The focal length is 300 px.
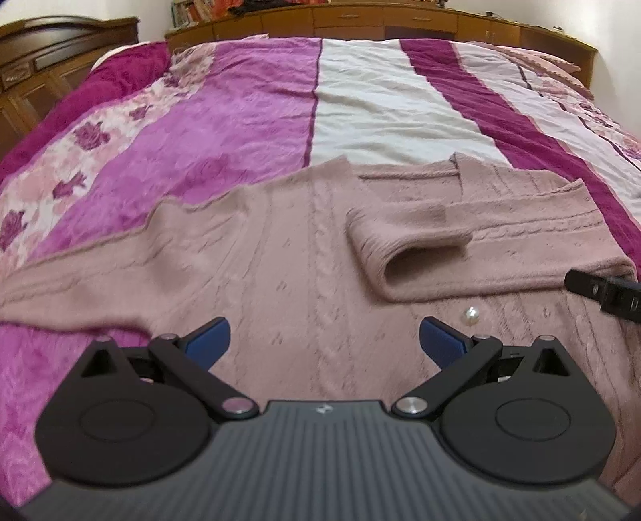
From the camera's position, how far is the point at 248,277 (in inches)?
9.49

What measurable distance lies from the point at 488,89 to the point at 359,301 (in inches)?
28.76

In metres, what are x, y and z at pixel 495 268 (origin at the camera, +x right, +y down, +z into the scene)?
(0.141, 0.018, 0.217)

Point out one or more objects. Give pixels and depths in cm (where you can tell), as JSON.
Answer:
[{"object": "dusty pink cable-knit sweater", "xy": [281, 257]}, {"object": "bedspread", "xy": [381, 112], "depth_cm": 49.4}, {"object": "pearl button", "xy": [472, 316], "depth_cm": 18.8}]

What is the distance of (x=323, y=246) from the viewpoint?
261mm

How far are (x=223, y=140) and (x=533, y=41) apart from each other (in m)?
2.363

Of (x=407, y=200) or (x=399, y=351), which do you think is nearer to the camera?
(x=399, y=351)

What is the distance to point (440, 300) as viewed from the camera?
0.681 feet

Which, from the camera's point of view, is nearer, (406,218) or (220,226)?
(406,218)

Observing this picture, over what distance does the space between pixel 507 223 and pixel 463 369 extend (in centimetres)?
24.3

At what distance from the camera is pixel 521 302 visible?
0.633ft

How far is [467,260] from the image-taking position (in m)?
0.227

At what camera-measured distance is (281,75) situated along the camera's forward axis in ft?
2.359

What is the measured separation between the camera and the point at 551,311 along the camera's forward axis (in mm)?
183

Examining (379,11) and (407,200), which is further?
(379,11)

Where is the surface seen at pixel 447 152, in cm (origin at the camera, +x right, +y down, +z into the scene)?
(17.3, -13.3, 38.0)

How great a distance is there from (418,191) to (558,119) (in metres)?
0.541

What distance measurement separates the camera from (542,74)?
0.701 meters
